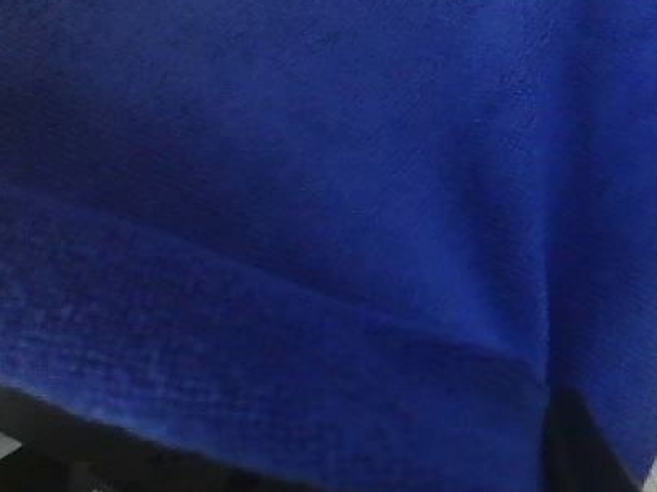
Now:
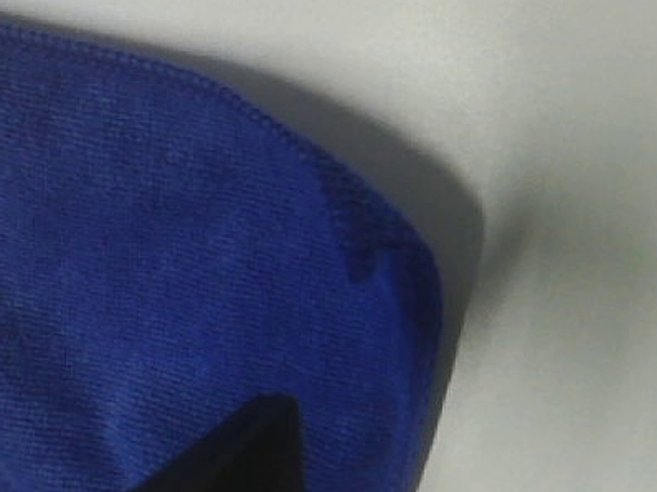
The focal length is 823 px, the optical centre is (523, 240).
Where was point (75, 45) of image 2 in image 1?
out of view
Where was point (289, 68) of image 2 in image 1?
out of view
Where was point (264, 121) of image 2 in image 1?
out of view
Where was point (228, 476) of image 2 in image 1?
on the gripper
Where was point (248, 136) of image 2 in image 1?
out of view
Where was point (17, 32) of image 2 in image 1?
out of view
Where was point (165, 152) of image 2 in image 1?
out of view
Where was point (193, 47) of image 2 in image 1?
out of view
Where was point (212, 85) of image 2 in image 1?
out of view
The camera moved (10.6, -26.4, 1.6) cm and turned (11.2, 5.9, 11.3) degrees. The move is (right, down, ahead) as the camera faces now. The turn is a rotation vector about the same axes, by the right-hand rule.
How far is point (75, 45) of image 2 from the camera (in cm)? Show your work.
Same point in image 1: out of view, so can't triangulate
Depth by eye ≈ 15.3 cm
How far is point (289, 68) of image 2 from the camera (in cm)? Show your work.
Same point in image 1: out of view, so can't triangulate
Depth by eye ≈ 14.9 cm
